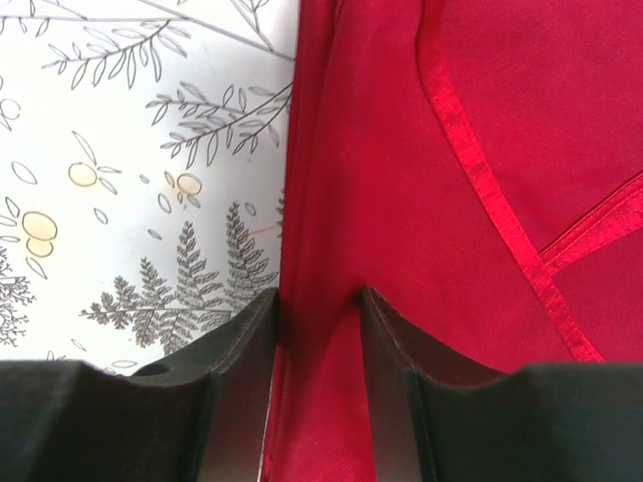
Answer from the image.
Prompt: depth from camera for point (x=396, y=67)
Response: around 13 centimeters

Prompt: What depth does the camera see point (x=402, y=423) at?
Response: around 7 centimeters

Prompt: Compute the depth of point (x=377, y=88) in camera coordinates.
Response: around 13 centimeters

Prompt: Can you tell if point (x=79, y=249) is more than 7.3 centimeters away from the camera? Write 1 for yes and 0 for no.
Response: 1

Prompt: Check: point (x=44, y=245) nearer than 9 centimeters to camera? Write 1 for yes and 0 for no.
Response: 0

